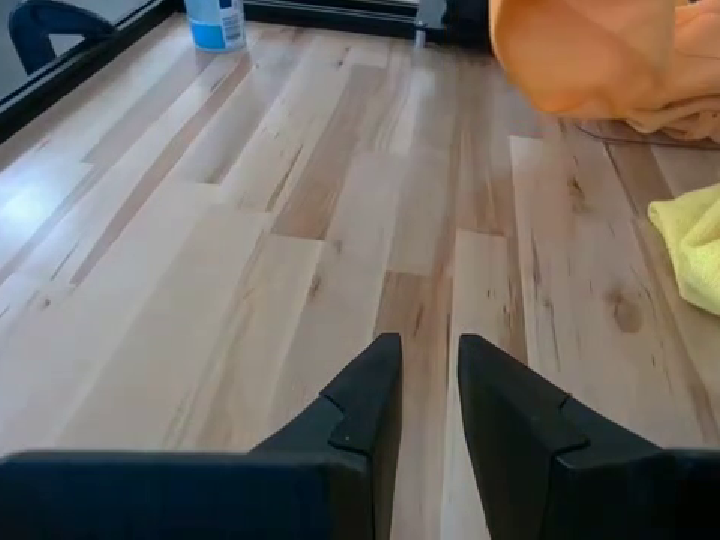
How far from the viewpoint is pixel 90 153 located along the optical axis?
1.306ft

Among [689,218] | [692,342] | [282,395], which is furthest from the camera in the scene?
[689,218]

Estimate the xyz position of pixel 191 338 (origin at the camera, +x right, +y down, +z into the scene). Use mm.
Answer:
(-93, 38, 275)

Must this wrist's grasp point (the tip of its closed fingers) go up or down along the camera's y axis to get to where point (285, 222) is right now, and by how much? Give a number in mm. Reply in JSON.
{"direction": "up", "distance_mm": 53}

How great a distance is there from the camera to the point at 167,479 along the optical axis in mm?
35

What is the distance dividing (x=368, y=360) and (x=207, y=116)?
1.363 ft

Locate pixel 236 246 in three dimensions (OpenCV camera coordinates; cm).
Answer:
(-8.1, -1.5, 32.7)

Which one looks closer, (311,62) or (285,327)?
(285,327)

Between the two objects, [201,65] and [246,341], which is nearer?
[246,341]

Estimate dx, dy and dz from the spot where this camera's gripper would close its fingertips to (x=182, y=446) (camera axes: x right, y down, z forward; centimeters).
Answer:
(-10.0, 6.3, 12.3)

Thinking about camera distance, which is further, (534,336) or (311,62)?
(311,62)

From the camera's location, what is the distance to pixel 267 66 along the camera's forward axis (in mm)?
525

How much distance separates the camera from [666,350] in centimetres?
27.5

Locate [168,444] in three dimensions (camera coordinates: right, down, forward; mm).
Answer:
(-89, 82, 232)

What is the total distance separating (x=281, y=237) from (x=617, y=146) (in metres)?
0.320

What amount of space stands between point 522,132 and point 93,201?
1.185 feet

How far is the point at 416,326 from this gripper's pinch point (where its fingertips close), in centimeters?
17.7

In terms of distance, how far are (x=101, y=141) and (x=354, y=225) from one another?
231 millimetres

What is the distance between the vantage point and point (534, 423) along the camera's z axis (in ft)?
0.211

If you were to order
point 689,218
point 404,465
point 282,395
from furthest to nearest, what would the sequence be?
point 689,218 → point 282,395 → point 404,465

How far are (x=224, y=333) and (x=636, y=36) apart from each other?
1.231 feet

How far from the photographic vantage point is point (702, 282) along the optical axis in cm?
24.8

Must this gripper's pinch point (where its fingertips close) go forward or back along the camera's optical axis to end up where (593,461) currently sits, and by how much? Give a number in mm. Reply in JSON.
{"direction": "back", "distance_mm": 54}

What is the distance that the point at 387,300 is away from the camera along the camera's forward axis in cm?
29.7

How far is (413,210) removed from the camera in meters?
0.360

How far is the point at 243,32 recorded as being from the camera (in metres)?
0.552

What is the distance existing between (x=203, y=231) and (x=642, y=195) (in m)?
0.341
